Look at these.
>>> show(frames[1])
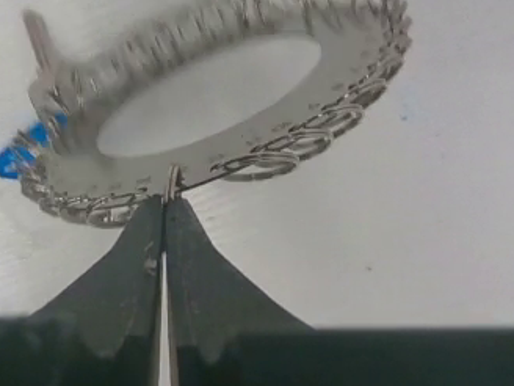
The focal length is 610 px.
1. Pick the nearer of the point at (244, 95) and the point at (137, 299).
point at (137, 299)
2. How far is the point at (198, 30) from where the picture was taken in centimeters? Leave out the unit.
28.2
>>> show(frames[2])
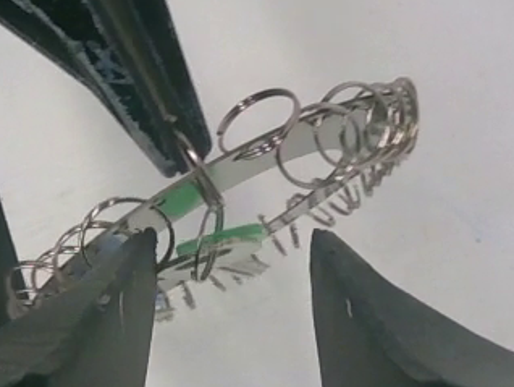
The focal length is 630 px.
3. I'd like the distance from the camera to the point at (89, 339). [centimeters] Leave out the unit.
8.6
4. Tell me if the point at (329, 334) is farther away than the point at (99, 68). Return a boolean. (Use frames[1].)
False
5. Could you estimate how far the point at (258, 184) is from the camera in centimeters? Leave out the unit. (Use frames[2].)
44.4
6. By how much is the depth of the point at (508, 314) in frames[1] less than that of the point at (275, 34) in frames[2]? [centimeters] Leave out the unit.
12.7
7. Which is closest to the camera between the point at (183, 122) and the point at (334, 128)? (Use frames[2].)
point at (183, 122)
